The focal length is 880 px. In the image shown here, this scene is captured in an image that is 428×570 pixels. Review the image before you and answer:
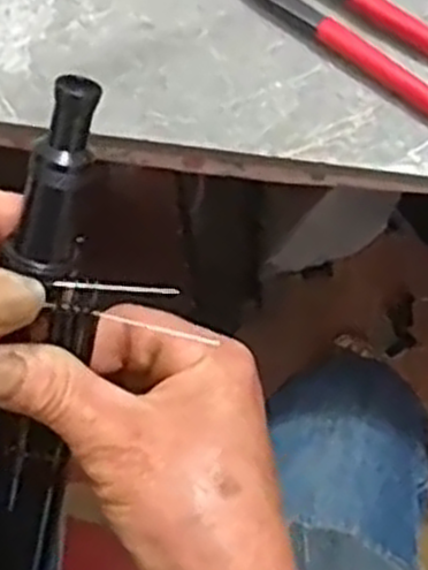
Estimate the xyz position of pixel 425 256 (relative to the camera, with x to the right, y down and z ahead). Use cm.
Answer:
(29.2, -3.9, 120.0)

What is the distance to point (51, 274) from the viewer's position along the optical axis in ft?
0.919

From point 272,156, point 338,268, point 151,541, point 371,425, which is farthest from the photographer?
point 338,268

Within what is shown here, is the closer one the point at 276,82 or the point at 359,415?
the point at 276,82

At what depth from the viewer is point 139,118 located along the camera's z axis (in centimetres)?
40.1

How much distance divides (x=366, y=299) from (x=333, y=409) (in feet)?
2.084

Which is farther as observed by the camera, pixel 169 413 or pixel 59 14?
pixel 59 14

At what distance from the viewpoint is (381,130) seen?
0.392 metres

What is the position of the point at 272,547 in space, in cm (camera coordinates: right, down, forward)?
(1.8, 8.1, 28.0)

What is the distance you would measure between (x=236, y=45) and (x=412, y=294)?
0.856 metres

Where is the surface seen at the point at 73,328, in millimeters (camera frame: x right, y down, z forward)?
(-45, 14, 292)

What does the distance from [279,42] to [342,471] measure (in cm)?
28.0

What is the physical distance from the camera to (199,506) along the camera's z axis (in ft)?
0.900

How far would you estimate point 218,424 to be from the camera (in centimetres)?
28.9

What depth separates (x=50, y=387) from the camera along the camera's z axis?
0.286m

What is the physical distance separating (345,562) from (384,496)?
54 millimetres

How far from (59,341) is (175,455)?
53mm

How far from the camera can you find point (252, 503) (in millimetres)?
280

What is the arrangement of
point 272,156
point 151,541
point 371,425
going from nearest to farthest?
1. point 151,541
2. point 272,156
3. point 371,425

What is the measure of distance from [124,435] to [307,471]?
0.965ft

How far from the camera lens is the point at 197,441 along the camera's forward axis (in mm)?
284

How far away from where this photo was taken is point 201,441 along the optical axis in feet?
0.932

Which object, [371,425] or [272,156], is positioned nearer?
[272,156]
